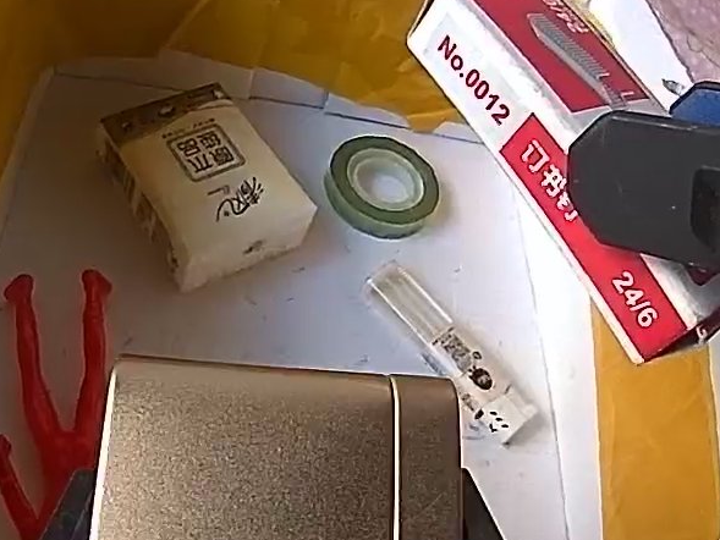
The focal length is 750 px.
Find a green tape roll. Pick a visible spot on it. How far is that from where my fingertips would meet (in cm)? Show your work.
Where the fingertips would meet: pixel (268, 487), depth ≈ 13.1 cm
Green tape roll: pixel (382, 188), depth ≈ 31.3 cm
Ahead = object depth - fingertip depth = 31.3 - 13.1 = 18.2 cm
Right of the fingertips ≈ 4.8 cm
Down from the fingertips ≈ -7.8 cm
Total distance = √(ahead² + right² + down²) = √(18.2² + 4.8² + (-7.8)²) = 20.4 cm
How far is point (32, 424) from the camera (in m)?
0.229
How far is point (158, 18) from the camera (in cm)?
29.4
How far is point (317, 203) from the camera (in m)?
0.307
